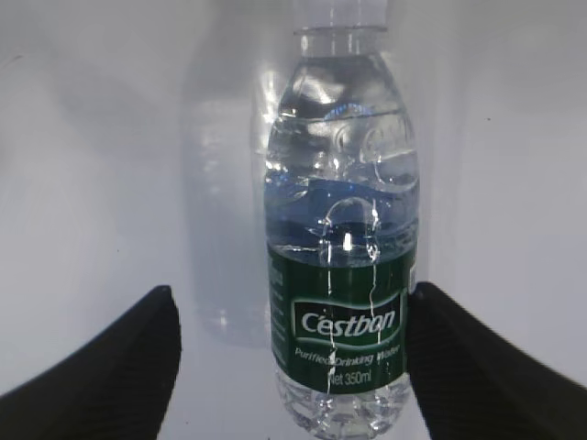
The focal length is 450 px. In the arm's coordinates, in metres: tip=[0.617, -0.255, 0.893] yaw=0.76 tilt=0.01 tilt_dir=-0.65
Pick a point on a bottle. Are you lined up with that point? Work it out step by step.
Bottle: at (339, 274)
Where the gripper would land: (289, 227)
Offset right in the image ~ 0.017 m
Offset up in the image ~ -0.015 m
Image right, in the arm's axes = (cos(yaw), sin(yaw)) = (cos(0.76), sin(0.76)) = (0.725, 0.689)
Image up, in the arm's axes = (-sin(yaw), cos(yaw)) = (-0.689, 0.725)
Move = offset right * image right + offset up * image up = 0.017 * (0.725, 0.689) + (-0.015) * (-0.689, 0.725) = (0.023, 0.001) m
New position = tip + move = (0.617, -0.255) + (0.023, 0.001) = (0.640, -0.254) m
Distance to move = sqrt(0.023**2 + 0.001**2) = 0.023 m
Lined up (within 0.02 m)? 0.023 >= 0.02, so no
